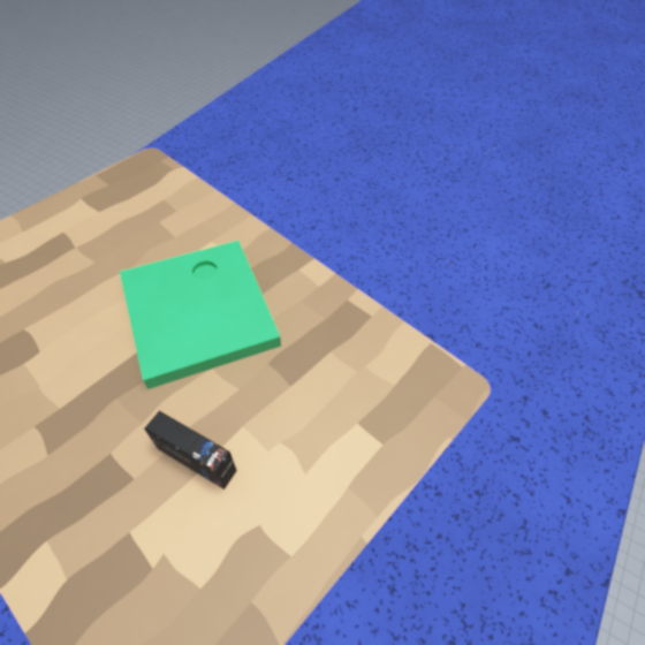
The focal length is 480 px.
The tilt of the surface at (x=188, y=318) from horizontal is 0°.
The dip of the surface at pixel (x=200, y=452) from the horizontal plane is 1°.
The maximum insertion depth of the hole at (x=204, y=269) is 0.5 cm.
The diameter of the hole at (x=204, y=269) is 2.0 cm.
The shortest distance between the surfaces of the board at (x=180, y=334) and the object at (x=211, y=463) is 3.9 cm.
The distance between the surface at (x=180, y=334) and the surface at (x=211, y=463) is 11.5 cm.
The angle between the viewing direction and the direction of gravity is 36°.
